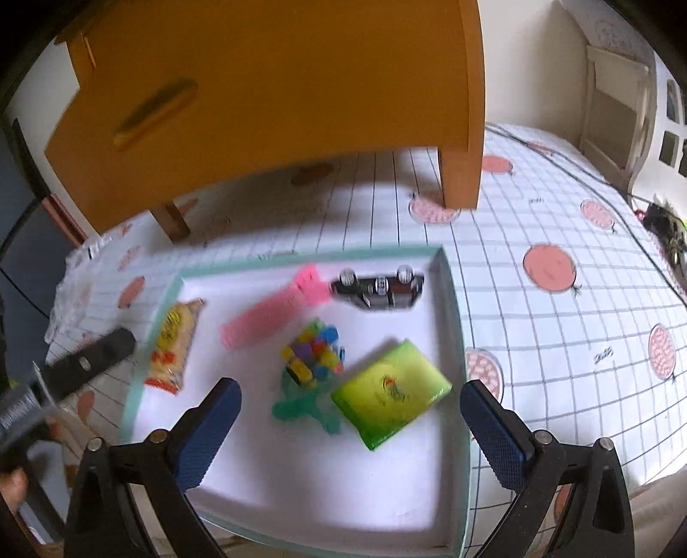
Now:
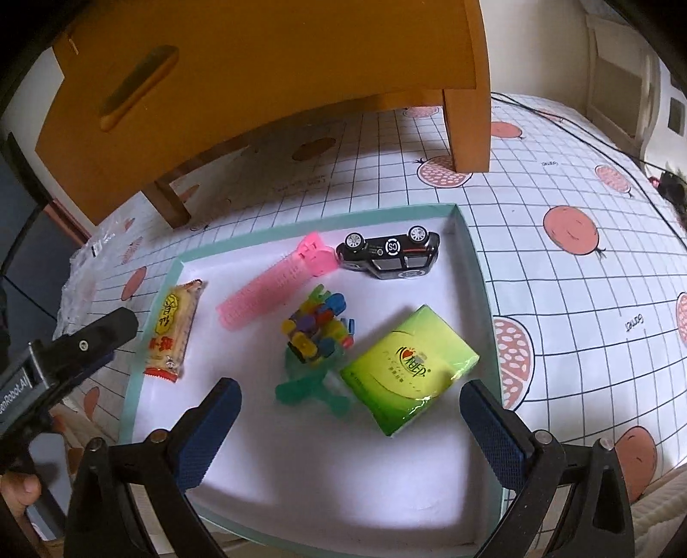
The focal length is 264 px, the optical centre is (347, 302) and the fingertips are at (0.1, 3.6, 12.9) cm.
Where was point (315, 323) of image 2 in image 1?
[311, 352]
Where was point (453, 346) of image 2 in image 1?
[430, 376]
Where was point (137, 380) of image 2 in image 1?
[137, 390]
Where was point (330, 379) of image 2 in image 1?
[322, 401]
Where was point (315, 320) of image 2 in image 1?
[311, 349]
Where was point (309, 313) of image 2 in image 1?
[306, 343]
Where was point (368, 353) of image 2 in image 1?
[356, 380]
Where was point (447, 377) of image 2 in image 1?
[423, 402]
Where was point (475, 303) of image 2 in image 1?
[452, 338]
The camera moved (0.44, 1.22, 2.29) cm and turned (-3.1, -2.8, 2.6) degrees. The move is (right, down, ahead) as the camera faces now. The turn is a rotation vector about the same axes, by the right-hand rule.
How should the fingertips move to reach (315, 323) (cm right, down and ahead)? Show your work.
Match in image 1: (311, 352)
Lens distortion: small
Corrected for the turn = (311, 352) rotated by (3.1, 2.8, -2.6) degrees = (326, 338)
Disparity in y = 338 − 323 = 15 px
Pixels from centre = 338 − 302 = 36 px
Depth = (focal length × move down − pixels from centre × move ahead) ÷ disparity = (264 × 1.22 − 36 × 2.29) ÷ 15 = (322.08 − 82.44) ÷ 15 = 239.64 ÷ 15 = 16.0 cm
Right of the camera = (x − centre x) × depth ÷ focal length = (315 − 347) × 16.0 ÷ 264 = -1.9 cm
Down from the camera = (y − centre y) × depth ÷ focal length = (323 − 302) × 16.0 ÷ 264 = 1.3 cm
Offset = (right, down, depth) − fingertips = (-1.9, 1.3, 16.0) − (0.1, 3.6, 12.9) = (-2.0, -2.3, 3.1) cm
Between the fingers? no
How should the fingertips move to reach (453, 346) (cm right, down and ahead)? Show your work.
Match in image 1: (430, 376)
Lens distortion: too large to triangulate
Depth ≈ 13.5 cm
Right of the camera ≈ 5.8 cm
Down from the camera ≈ 2.4 cm
Offset = (right, down, depth) − fingertips = (5.8, 2.4, 13.5) − (0.1, 3.6, 12.9) = (5.7, -1.2, 0.6) cm
Between the fingers? no
